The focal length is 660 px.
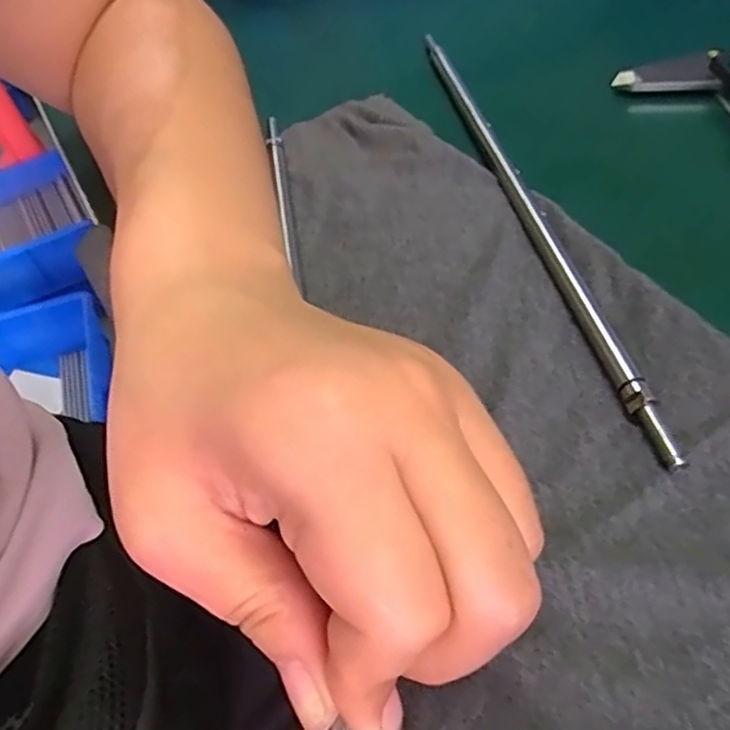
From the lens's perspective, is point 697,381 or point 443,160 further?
point 443,160

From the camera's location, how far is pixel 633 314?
0.202 m

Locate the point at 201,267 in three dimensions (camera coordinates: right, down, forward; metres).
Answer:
(-0.041, -0.024, 0.164)

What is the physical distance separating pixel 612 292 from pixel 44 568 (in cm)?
25.7

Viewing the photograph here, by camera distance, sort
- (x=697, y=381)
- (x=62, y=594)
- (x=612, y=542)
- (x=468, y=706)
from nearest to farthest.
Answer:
(x=468, y=706) < (x=612, y=542) < (x=697, y=381) < (x=62, y=594)

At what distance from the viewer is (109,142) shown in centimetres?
22.3

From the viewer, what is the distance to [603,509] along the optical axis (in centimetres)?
16.4

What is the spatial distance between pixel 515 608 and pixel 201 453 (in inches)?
2.55

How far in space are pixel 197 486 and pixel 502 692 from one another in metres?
0.078

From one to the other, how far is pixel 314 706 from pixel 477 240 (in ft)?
0.535

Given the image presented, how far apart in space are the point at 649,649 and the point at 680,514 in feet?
0.119

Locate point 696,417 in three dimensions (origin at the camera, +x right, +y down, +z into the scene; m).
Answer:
(0.089, 0.014, 0.177)

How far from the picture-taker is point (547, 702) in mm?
137

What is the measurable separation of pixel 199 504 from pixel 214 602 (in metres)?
0.021

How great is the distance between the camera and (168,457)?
0.132m

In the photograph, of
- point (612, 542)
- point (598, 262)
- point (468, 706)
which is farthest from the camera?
point (598, 262)

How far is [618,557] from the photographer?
0.503 feet

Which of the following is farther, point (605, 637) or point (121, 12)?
point (121, 12)

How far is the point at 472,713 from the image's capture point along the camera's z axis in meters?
0.136

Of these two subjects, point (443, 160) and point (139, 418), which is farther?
point (443, 160)

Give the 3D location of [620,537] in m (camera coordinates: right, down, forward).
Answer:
(0.062, 0.042, 0.159)

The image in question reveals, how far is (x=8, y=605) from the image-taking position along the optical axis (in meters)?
0.268

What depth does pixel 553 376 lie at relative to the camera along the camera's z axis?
0.194 meters
